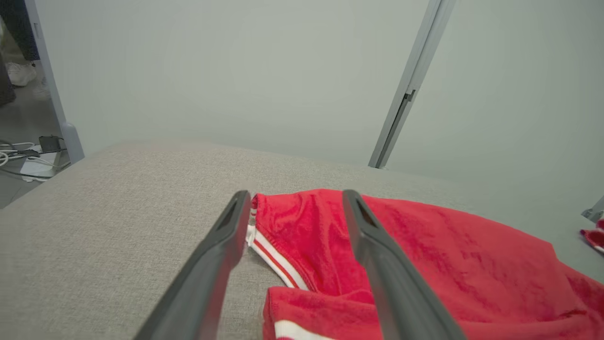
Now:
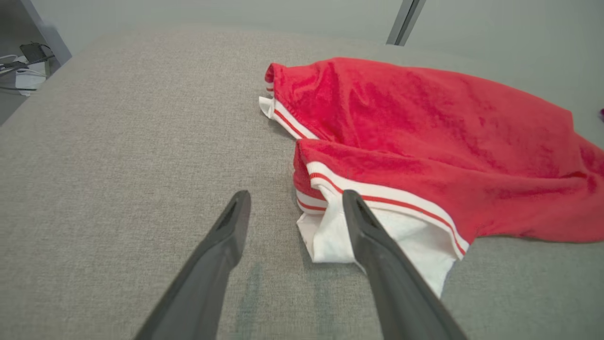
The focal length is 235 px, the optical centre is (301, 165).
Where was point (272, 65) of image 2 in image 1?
[257, 195]
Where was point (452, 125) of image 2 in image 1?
[435, 259]
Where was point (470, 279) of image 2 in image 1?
out of view
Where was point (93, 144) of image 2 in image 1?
[61, 263]
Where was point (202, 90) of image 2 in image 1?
[189, 210]
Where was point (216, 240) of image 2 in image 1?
on the gripper
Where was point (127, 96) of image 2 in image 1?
[113, 211]
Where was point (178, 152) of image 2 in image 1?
[146, 281]
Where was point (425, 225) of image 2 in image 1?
out of view
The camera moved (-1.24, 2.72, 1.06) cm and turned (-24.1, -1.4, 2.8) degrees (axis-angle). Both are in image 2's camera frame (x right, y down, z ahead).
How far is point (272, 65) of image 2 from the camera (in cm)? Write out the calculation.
Match in image 1: (257, 195)
Lens distortion: small
Corrected for the turn = (257, 195) rotated by (24.1, 1.4, -2.8) degrees = (261, 96)
Disparity in y = 96 - 65 = 31 px
Pixels from centre = 96 - 165 = -69 px
Depth = (focal length * move down - pixels from centre * move ahead) / disparity = (235 * 2.72 - (-69) * 1.06) / 31 = (639.2 - (-73.14)) / 31 = 712.34 / 31 = 23.0 cm
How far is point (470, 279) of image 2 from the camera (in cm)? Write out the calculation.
Match in image 1: out of view, so can't triangulate
Depth ≈ 18.5 cm
